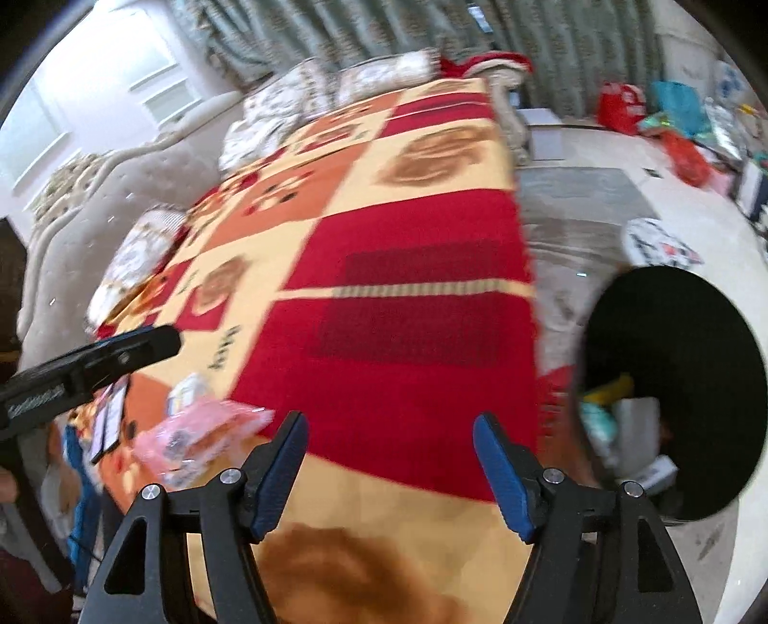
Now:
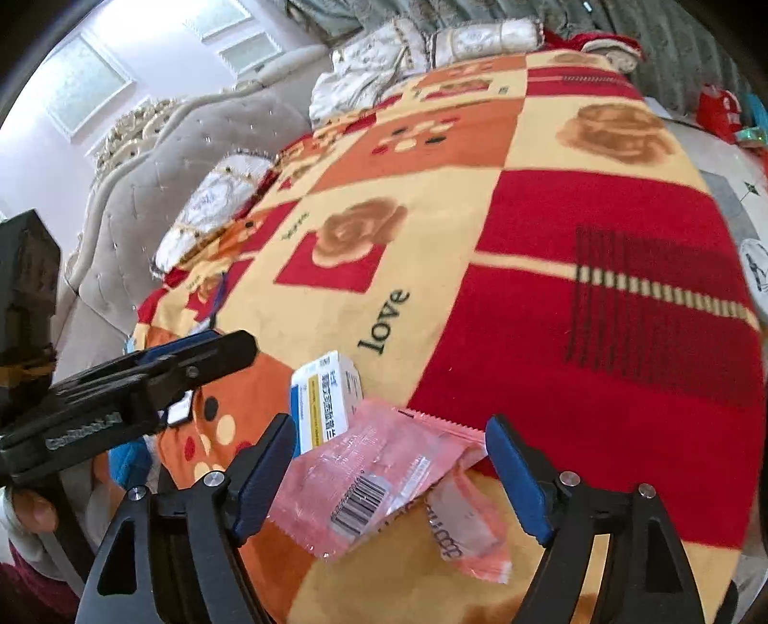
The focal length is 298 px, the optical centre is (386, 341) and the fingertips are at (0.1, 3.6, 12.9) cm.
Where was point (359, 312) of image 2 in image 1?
[212, 344]
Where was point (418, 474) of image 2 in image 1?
[216, 444]
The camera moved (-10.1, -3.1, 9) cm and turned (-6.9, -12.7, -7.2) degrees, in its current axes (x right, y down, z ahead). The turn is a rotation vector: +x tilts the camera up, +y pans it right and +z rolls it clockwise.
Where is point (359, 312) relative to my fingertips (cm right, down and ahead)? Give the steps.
In image 1: (212, 344)
Lens distortion: too large to triangulate
Depth ≈ 23.6 cm
Right of the camera = (x − centre x) × depth ÷ focal length = (359 − 386) × 23.6 ÷ 298 = -2.1 cm
Down from the camera = (y − centre y) × depth ÷ focal length = (312 − 341) × 23.6 ÷ 298 = -2.3 cm
Offset = (right, down, depth) − fingertips = (-2.1, -2.3, 23.6) − (0.1, 3.6, 12.9) = (-2.2, -5.9, 10.7) cm
Between the fingers? no
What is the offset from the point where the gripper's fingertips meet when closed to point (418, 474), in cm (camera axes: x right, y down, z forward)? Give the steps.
In image 1: (216, 444)
Lens distortion: too large to triangulate
Depth ≈ 11.2 cm
Right of the camera ≈ 1.3 cm
Down from the camera ≈ 5.4 cm
Offset = (right, down, depth) − fingertips = (1.3, 5.4, 11.2) − (0.1, 3.6, 12.9) = (1.2, 1.8, -1.7) cm
Between the fingers? maybe
